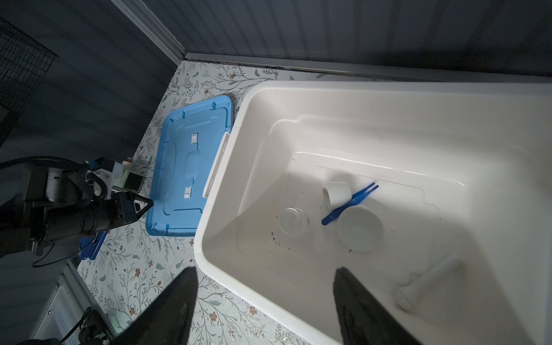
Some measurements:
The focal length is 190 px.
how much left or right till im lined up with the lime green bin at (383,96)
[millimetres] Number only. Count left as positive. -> not found
Find any bin. Give the pixel, then the depth in millimetres. -> (227,191), 257 mm
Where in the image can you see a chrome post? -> no chrome post in this image
